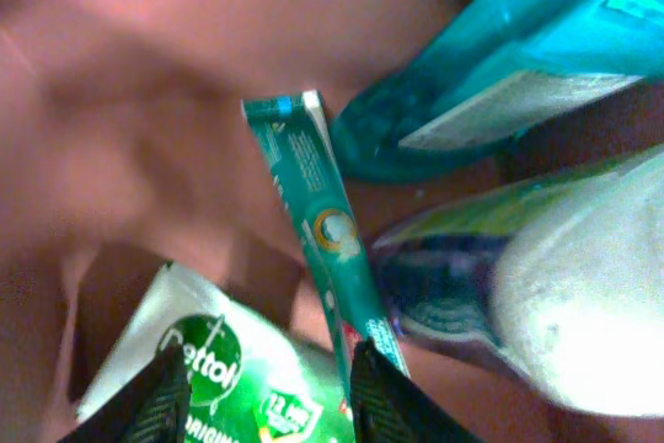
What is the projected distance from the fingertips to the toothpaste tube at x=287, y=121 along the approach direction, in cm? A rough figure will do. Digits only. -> 9
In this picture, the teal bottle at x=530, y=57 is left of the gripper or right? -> right
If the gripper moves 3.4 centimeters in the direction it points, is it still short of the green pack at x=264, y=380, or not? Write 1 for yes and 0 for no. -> 0
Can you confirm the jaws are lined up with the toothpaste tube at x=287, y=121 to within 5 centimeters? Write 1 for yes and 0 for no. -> 1
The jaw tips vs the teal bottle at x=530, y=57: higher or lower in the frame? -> lower
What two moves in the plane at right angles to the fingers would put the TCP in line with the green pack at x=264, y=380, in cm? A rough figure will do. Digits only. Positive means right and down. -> [+0, +3]
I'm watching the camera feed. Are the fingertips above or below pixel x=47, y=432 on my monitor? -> above
